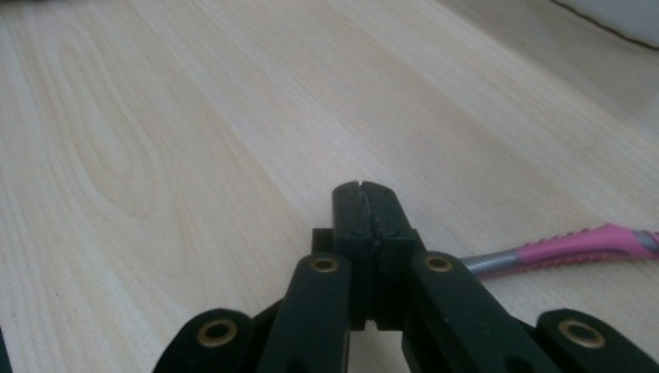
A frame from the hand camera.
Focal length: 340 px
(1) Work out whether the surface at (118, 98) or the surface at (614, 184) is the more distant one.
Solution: The surface at (118, 98)
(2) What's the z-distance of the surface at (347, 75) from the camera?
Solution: 152 millimeters
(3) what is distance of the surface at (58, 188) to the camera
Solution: 145 millimeters
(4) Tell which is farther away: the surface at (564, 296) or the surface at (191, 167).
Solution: The surface at (191, 167)
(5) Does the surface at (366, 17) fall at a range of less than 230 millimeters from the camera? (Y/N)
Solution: Y
